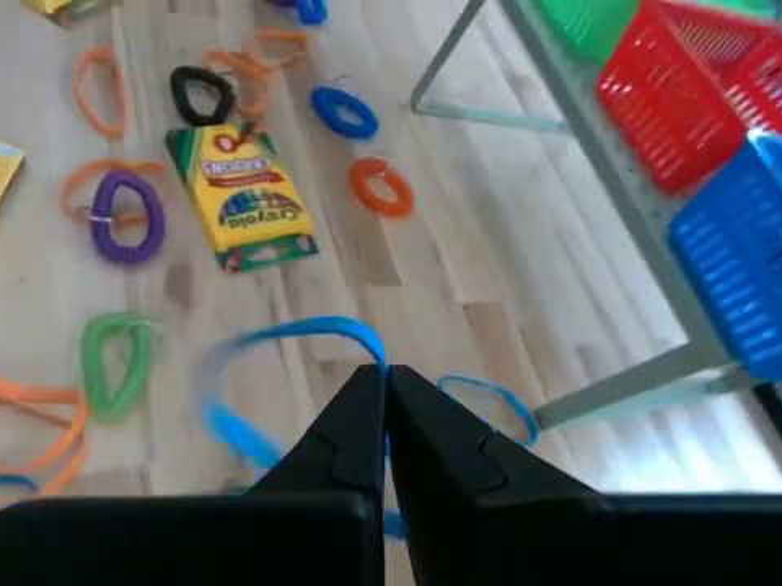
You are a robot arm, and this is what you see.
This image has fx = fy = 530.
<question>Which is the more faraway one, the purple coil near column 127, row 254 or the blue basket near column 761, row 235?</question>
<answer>purple coil</answer>
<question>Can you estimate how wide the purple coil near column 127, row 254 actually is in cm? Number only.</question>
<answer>4.1</answer>
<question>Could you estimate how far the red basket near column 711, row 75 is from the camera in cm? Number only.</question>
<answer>27.0</answer>
